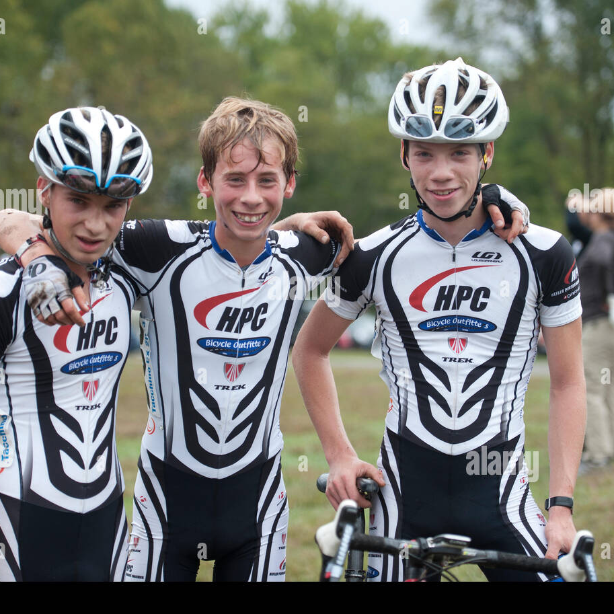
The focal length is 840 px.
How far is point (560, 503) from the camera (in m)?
3.283
